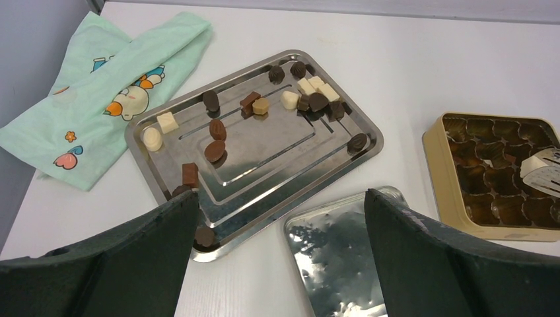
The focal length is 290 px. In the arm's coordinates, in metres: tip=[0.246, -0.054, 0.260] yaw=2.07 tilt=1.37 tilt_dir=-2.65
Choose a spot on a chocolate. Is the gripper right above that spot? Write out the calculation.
Chocolate: at (216, 125)
Spot straight below the gripper: (271, 264)
Offset right in the image ≈ -0.089 m
Offset up in the image ≈ 0.202 m
Image right, in the arm's axes = (cos(yaw), sin(yaw)) = (cos(2.07), sin(2.07)) = (-0.479, 0.878)
Image up, in the arm's axes = (-sin(yaw), cos(yaw)) = (-0.878, -0.479)
Move = offset right × image right + offset up × image up = -0.089 × (-0.479, 0.878) + 0.202 × (-0.878, -0.479) = (-0.135, -0.175) m
New position = tip + move = (0.246, -0.054) + (-0.135, -0.175) = (0.111, -0.229) m
Length of the move = √((-0.135)² + (-0.175)²) = 0.221 m
Lined up (within 0.02 m)? 0.221 ≥ 0.02, so no
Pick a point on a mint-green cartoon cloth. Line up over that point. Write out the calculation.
Mint-green cartoon cloth: at (123, 75)
Spot straight below the gripper: (271, 264)
Offset right in the image ≈ -0.239 m
Offset up in the image ≈ 0.273 m
Image right, in the arm's axes = (cos(yaw), sin(yaw)) = (cos(2.07), sin(2.07)) = (-0.479, 0.878)
Image up, in the arm's axes = (-sin(yaw), cos(yaw)) = (-0.878, -0.479)
Move = offset right × image right + offset up × image up = -0.239 × (-0.479, 0.878) + 0.273 × (-0.878, -0.479) = (-0.125, -0.341) m
New position = tip + move = (0.246, -0.054) + (-0.125, -0.341) = (0.121, -0.395) m
Length of the move = √((-0.125)² + (-0.341)²) = 0.363 m
Lined up already (within 0.02 m)? 0.363 ≥ 0.02, so no
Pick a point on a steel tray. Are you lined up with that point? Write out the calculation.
Steel tray: at (288, 158)
Spot straight below the gripper: (271, 264)
Offset right in the image ≈ 0.023 m
Offset up in the image ≈ 0.156 m
Image right, in the arm's axes = (cos(yaw), sin(yaw)) = (cos(2.07), sin(2.07)) = (-0.479, 0.878)
Image up, in the arm's axes = (-sin(yaw), cos(yaw)) = (-0.878, -0.479)
Move = offset right × image right + offset up × image up = 0.023 × (-0.479, 0.878) + 0.156 × (-0.878, -0.479) = (-0.148, -0.055) m
New position = tip + move = (0.246, -0.054) + (-0.148, -0.055) = (0.098, -0.109) m
Length of the move = √((-0.148)² + (-0.055)²) = 0.158 m
Lined up (within 0.02 m)? 0.158 ≥ 0.02, so no
